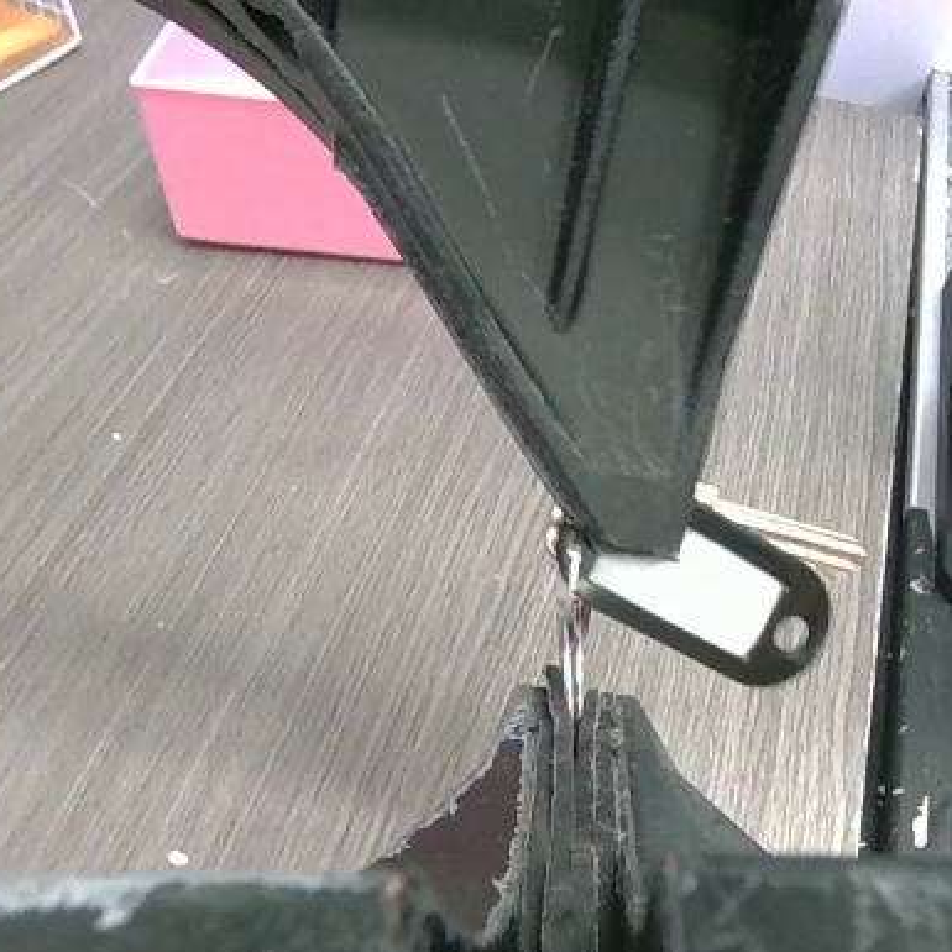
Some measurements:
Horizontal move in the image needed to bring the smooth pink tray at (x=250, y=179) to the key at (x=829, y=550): right.
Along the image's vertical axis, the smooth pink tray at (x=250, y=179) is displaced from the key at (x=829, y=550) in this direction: up.
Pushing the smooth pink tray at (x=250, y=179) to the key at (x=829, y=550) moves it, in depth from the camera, closer
